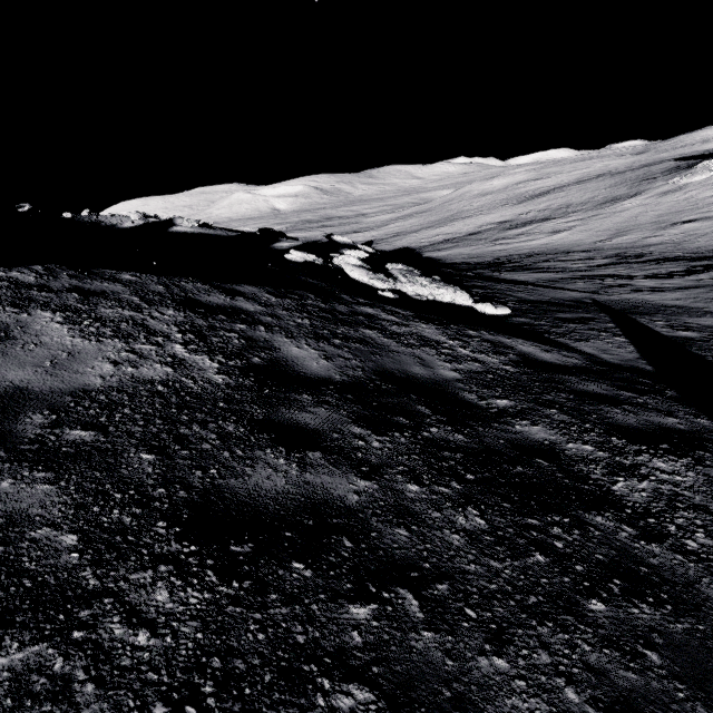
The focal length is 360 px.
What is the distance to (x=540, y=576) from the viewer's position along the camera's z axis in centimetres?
218

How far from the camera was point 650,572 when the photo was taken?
235 cm

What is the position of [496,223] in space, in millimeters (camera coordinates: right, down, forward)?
(15504, -14762, 39531)

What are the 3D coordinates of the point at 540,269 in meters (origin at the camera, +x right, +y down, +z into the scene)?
(9.66, -4.58, 18.69)

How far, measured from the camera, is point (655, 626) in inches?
78.3

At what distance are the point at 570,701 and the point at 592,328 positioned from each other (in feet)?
28.0

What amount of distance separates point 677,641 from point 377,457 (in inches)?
80.2

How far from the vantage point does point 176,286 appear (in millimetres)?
6043

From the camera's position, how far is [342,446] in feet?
10.2

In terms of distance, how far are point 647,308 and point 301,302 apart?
10209mm

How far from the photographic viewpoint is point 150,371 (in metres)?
3.72

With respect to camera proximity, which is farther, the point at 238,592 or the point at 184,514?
the point at 184,514

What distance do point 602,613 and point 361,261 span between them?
9.61 meters

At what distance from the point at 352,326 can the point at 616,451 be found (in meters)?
4.00

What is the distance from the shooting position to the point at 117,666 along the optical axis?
1.43 meters

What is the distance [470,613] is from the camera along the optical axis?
1884 mm

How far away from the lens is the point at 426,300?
993cm

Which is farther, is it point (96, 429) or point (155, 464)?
point (96, 429)

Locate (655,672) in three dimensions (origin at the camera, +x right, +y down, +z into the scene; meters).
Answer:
(1.47, 1.56, 1.76)

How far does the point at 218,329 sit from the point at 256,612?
3.84 m

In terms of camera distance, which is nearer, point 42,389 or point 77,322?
point 42,389

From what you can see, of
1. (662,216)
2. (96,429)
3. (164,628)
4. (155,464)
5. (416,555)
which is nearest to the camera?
(164,628)

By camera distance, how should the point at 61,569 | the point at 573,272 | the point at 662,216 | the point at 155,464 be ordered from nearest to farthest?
the point at 61,569
the point at 155,464
the point at 573,272
the point at 662,216
